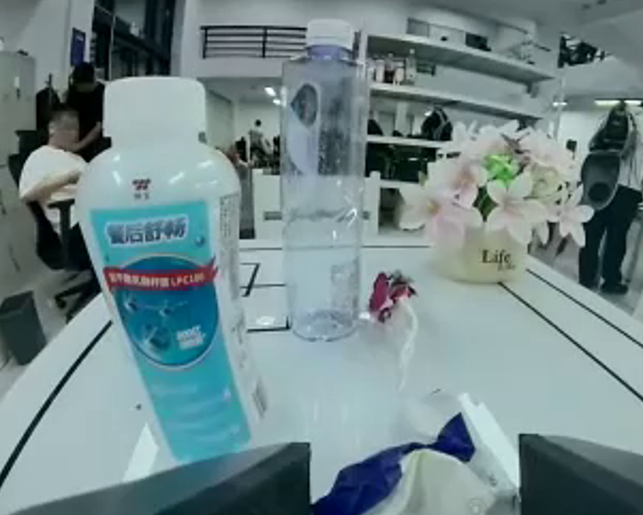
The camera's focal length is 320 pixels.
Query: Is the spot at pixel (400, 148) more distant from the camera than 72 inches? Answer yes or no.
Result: Yes
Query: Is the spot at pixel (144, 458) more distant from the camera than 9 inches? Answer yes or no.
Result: No
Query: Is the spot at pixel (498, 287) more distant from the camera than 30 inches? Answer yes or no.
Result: No
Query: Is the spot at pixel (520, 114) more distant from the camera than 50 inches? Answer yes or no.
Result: Yes
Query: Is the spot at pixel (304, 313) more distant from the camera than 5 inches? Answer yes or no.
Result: Yes
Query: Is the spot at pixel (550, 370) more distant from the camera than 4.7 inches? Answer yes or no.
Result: Yes
